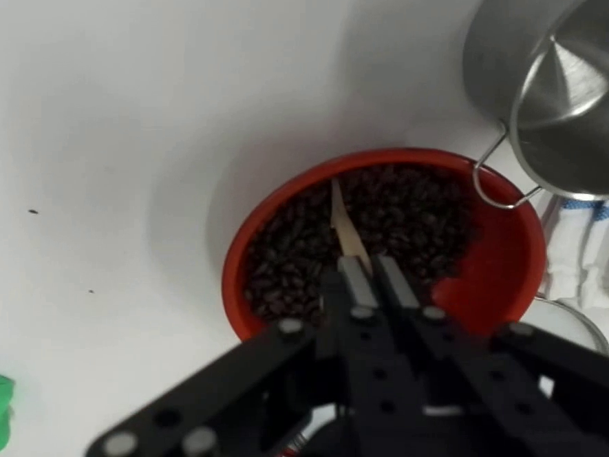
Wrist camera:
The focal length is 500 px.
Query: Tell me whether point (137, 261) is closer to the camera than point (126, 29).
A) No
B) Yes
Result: A)
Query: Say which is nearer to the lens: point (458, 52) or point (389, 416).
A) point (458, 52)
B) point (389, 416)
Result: B)
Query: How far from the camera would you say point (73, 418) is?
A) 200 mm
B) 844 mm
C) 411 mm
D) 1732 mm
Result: C)
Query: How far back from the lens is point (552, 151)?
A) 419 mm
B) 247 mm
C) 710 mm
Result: B)
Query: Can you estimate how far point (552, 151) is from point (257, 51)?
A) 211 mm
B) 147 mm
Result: B)
